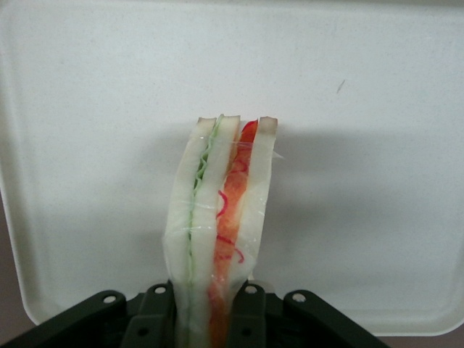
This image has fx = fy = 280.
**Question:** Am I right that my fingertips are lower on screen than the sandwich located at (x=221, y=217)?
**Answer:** Yes

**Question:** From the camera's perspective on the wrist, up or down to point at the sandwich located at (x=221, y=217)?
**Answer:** Up

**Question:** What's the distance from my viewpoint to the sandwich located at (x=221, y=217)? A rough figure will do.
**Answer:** About 12 centimetres

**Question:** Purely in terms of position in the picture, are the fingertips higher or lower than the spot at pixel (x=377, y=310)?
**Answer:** Higher

